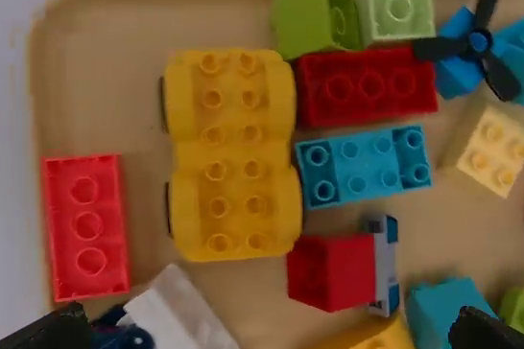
Query: tcp to the tray located at (96, 53) along the approach axis, how far
I need it in inches.
Result: Approx. 4.9 inches
Query: Which way and how far, horizontally and vertically, to line the fingers up with the tray located at (96, 53)? I need it in inches.
Result: Left 3.3 inches; up 2.1 inches
Query: Distance and direction, both horizontal and vertical, from the gripper's aim to the long red brick located at (368, 86)? I need it in inches.
Result: Right 1.9 inches; up 1.5 inches
Query: From the tips of the fingers, how far forward along the approach axis is the long red brick located at (368, 86)? I need it in inches.
Result: Approx. 4.5 inches
